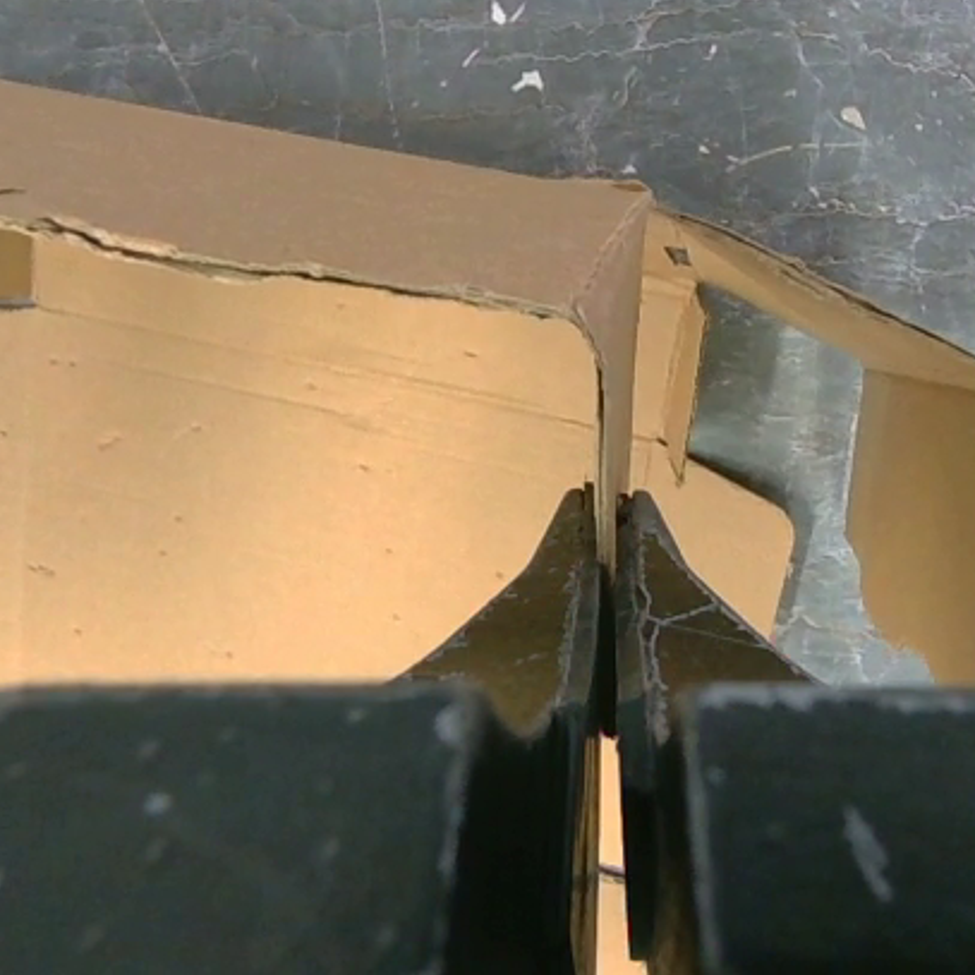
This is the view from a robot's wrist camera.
**How much left-right adjustment before the fingers are lined up with the box at (252, 398)?**
Left 5.5 inches

**How far in front of the end effector tip, along its axis, is the box at (252, 398)?**
About 5.9 inches

